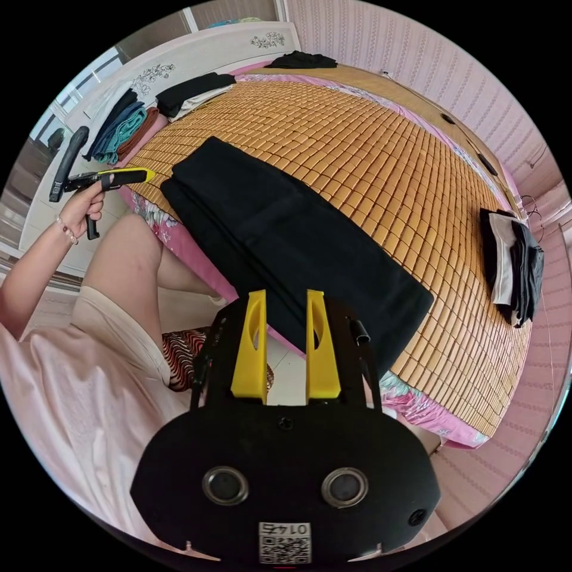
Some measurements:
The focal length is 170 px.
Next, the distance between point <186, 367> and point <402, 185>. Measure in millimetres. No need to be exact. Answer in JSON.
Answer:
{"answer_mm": 629}
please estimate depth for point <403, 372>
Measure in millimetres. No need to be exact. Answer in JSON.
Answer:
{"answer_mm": 224}
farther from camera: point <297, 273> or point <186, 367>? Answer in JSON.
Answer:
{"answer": "point <186, 367>"}
